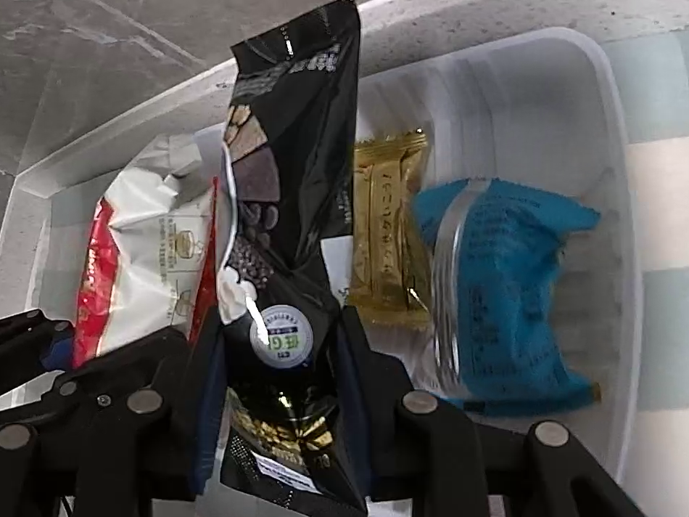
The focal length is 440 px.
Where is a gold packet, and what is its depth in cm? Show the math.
Pixel: (392, 264)
Edges: (389, 137), (389, 323)
Apparent span = 323 - 137 = 186 px
True span ~ 8.7 cm
Depth = focal length * true span / apparent span = 440 * 8.7 / 186 = 20.6 cm
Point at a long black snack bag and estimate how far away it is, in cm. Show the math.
Pixel: (296, 90)
Edges: (224, 266), (349, 265)
Apparent span = sqrt((349 - 224)**2 + (266 - 265)**2) = 125 px
True span ~ 3.2 cm
Depth = focal length * true span / apparent span = 440 * 3.2 / 125 = 11.3 cm
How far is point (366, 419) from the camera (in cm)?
7.7
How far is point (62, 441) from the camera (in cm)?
7.0
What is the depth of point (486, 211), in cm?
13.8
